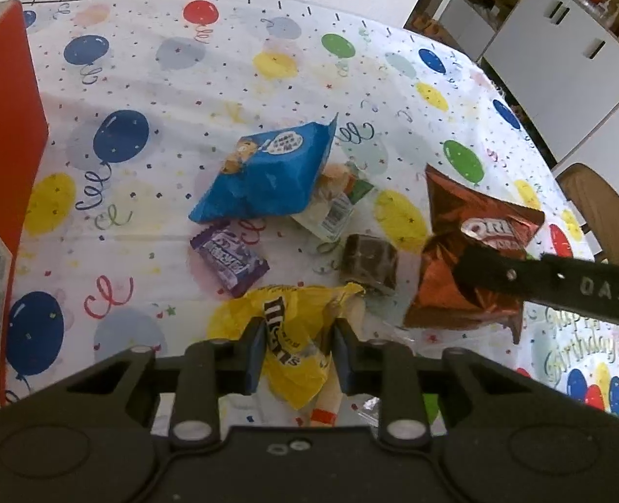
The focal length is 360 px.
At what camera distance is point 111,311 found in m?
0.163

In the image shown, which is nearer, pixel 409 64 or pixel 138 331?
pixel 138 331

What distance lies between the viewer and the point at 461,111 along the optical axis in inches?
14.39

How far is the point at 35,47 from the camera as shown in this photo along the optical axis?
22.5 cm

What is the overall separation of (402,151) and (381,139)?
0.021m

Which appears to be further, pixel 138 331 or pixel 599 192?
pixel 599 192

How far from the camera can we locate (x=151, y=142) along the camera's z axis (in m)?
0.217

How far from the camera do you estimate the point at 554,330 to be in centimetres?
25.5

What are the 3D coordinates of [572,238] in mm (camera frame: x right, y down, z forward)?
(298, -13, 333)

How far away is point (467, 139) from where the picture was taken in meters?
0.340

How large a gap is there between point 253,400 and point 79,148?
0.189 meters

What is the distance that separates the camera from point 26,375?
0.132 m

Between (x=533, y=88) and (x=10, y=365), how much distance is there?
2421 mm

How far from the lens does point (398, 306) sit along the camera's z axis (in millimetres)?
218

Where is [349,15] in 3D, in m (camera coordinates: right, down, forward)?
(0.054, -0.308, 0.402)

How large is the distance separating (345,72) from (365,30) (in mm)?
110

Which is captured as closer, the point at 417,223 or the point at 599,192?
the point at 417,223
